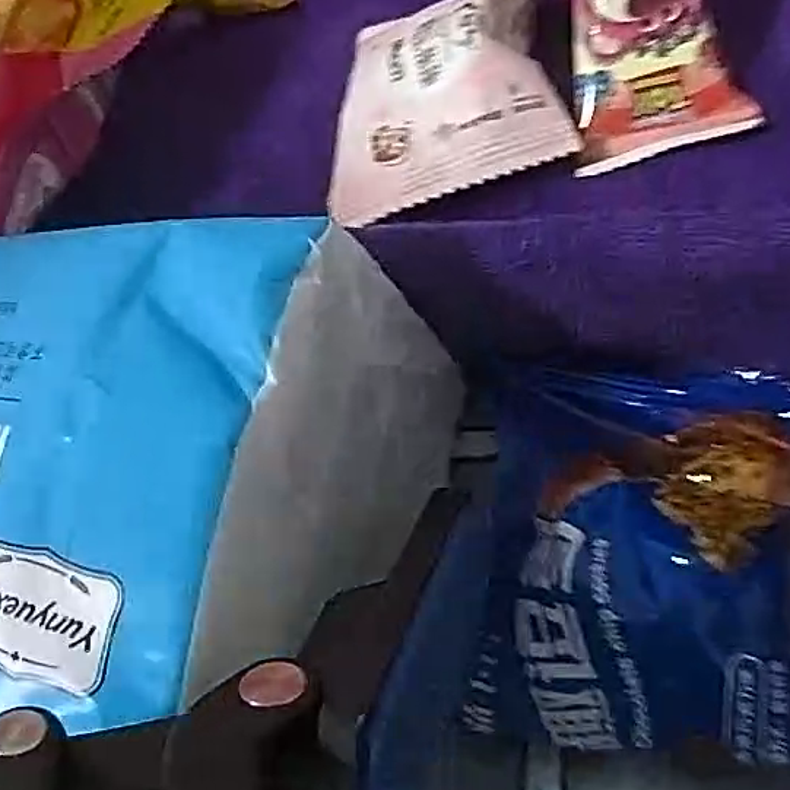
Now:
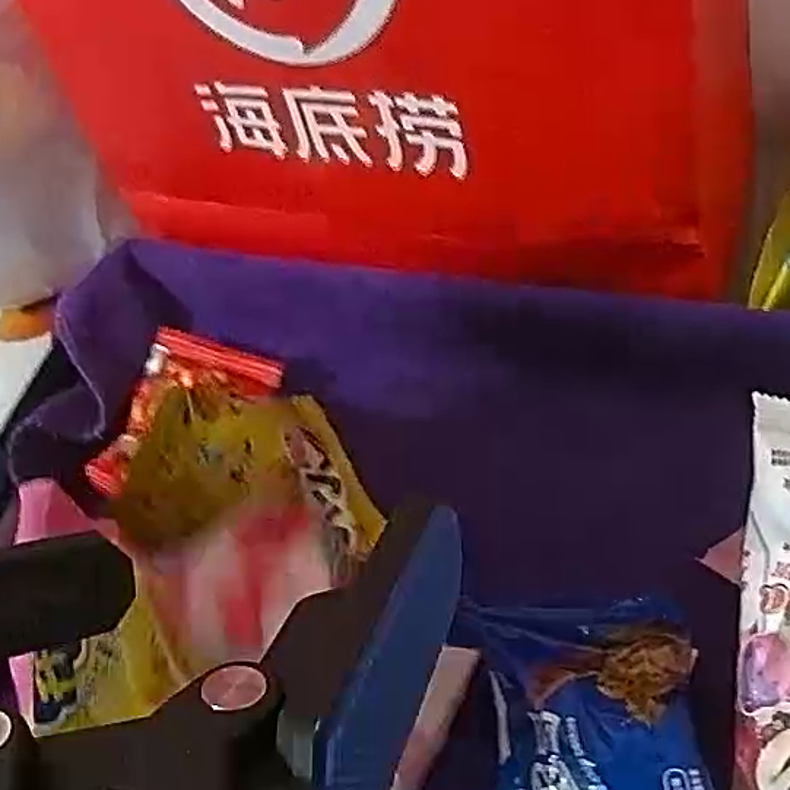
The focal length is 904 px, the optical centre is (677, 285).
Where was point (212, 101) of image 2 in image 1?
out of view
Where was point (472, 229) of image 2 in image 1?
out of view
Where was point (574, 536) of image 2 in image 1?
out of view
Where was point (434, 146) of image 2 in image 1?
out of view
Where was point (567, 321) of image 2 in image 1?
out of view
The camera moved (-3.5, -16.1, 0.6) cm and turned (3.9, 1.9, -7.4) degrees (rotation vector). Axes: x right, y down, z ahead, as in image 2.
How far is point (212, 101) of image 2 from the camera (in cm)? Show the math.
Match in image 1: out of view, so can't triangulate
Estimated depth: about 24.7 cm
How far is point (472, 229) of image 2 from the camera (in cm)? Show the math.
Match in image 1: out of view, so can't triangulate
Estimated depth: about 26.2 cm
